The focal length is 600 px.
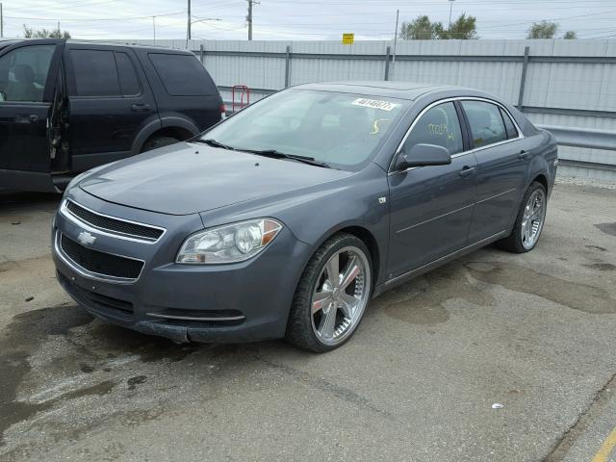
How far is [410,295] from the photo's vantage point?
4730mm

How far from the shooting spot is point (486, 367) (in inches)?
142

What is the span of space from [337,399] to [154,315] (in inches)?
41.7

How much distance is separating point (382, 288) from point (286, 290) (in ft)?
3.39

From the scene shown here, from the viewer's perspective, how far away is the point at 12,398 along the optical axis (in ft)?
9.87

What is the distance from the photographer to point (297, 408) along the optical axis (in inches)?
120

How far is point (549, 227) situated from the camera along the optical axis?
7.18 m

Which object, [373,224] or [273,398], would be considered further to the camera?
[373,224]

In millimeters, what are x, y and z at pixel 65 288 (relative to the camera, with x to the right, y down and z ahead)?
(-1461, 346, 3600)

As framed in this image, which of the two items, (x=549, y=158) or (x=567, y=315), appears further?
(x=549, y=158)

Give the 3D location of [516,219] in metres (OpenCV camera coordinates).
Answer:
(1.99, -0.11, 5.71)

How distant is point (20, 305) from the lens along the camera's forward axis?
4.18 m

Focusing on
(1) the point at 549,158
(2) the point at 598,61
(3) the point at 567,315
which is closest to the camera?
(3) the point at 567,315

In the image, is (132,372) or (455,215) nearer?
(132,372)

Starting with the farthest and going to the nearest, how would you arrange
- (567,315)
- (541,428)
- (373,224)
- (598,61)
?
(598,61) → (567,315) → (373,224) → (541,428)

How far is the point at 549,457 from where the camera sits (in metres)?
2.77

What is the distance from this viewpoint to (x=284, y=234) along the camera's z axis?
3215 mm

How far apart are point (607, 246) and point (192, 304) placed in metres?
5.08

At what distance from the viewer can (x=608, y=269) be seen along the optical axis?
18.5ft

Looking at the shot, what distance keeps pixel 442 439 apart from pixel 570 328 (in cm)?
187

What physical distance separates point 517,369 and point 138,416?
2.21m

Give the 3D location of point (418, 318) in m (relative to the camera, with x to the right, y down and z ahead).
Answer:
(0.80, 0.63, 4.30)

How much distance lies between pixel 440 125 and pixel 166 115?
12.7 feet
